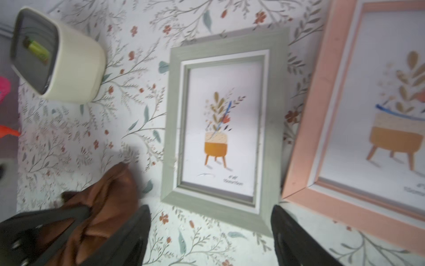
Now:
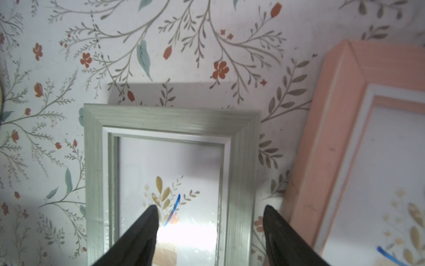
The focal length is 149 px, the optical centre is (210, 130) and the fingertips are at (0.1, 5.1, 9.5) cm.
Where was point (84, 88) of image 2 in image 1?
[164, 47]
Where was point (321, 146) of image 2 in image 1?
[329, 39]
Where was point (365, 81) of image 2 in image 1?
out of view
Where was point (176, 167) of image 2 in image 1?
[229, 82]
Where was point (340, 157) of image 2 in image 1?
[343, 43]
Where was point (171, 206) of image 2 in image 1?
[224, 110]
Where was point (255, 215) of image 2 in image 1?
[286, 110]
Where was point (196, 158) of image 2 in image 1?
[243, 72]
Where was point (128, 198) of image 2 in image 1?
[193, 112]
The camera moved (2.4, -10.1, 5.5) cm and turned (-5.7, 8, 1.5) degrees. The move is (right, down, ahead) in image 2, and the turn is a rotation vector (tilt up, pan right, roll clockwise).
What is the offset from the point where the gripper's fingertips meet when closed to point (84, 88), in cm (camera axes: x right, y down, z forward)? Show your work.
In image 1: (164, 47)
Lens distortion: small, but non-square pixels can throw off triangulation
Estimated depth ≈ 15.6 cm
Right of the camera ≈ -13.2 cm
Down from the camera ≈ -4.2 cm
Offset = (right, down, depth) - fingertips = (-13.2, -4.2, 15.6) - (0.1, 5.1, 9.5) = (-13.3, -9.3, 6.1) cm
Between the fingers? no
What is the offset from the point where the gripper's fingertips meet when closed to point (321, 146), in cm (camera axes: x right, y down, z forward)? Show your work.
In image 1: (329, 39)
Lens distortion: small, but non-square pixels can throw off triangulation
Estimated depth ≈ 8.9 cm
Right of the camera = (x - centre x) × depth / focal length = (321 - 210) × 8.9 / 149 = 6.6 cm
Down from the camera = (y - centre y) × depth / focal length = (146 - 130) × 8.9 / 149 = 1.0 cm
Offset = (right, down, depth) - fingertips = (6.6, 1.0, 8.9) - (0.1, 5.1, 9.5) = (6.5, -4.1, -0.6) cm
Between the fingers? no
